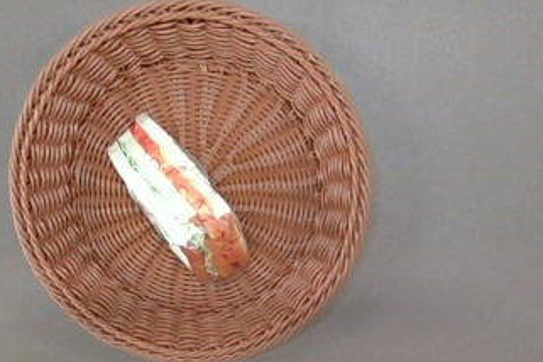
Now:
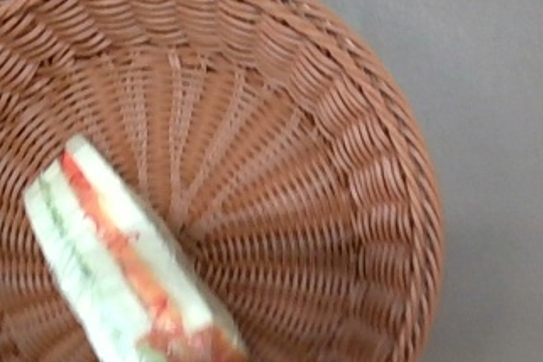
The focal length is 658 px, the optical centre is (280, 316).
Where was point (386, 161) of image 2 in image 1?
[335, 129]
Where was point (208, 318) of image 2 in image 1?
[229, 212]
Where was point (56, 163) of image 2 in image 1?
[128, 131]
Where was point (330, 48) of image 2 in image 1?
[299, 59]
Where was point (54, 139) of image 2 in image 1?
[126, 117]
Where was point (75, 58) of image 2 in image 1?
[141, 66]
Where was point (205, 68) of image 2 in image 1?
[222, 72]
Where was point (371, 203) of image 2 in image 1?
[327, 157]
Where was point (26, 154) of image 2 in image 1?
[108, 126]
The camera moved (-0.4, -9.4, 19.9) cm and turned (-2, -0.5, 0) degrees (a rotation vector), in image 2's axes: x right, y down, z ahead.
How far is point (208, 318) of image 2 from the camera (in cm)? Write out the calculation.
Same point in image 1: (229, 212)
Lens distortion: small
Without the rotation = (229, 212) rotated by (2, 0.5, 0) degrees = (234, 188)
Shift in y = 188 - 318 = -130 px
Pixels from centre = 188 - 316 = -128 px
Depth = (focal length · move down - pixels from centre · move ahead) / shift = (658 · (-9.4) - (-128) · 19.9) / (-130) = (-6185.2 - (-2547.2)) / (-130) = -3638 / (-130) = 28.0 cm
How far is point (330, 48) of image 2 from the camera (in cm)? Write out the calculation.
Same point in image 1: (299, 59)
Lens distortion: small
Without the rotation = (299, 59) rotated by (2, 0.5, 0) degrees = (305, 32)
Shift in x = 305 - 330 = -25 px
Pixels from centre = 305 - 280 = 25 px
Depth = (focal length · move right - pixels from centre · move ahead) / shift = (658 · (-0.4) - 25 · 19.9) / (-25) = (-263.2 - 497.5) / (-25) = -760.7 / (-25) = 30.4 cm
